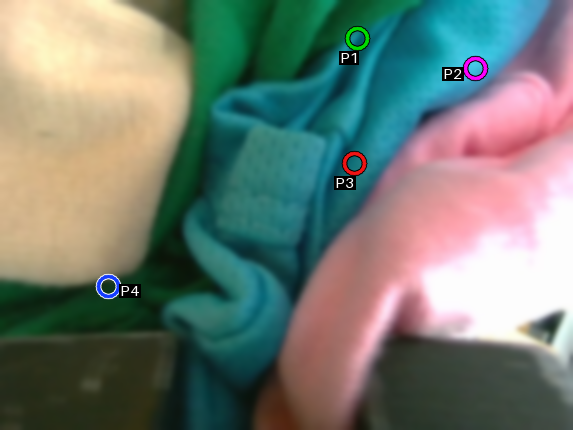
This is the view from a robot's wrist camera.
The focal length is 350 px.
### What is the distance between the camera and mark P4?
8.7 cm

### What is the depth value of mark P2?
7.8 cm

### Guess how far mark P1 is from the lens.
7.8 cm

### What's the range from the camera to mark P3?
7.7 cm

